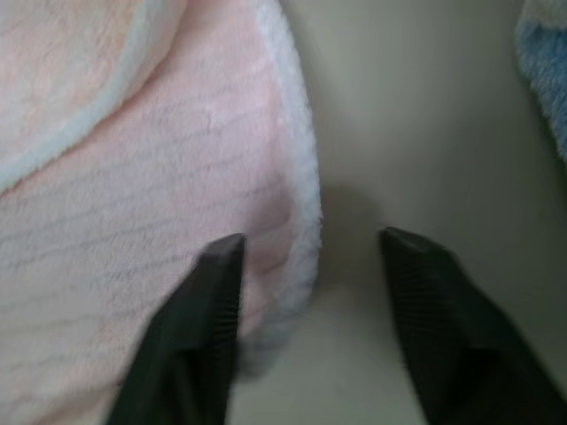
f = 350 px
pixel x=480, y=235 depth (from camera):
96 mm
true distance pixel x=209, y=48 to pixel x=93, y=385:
115 mm
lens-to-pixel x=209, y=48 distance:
112 mm
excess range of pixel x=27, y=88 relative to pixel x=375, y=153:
22 mm
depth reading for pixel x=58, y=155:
120 mm
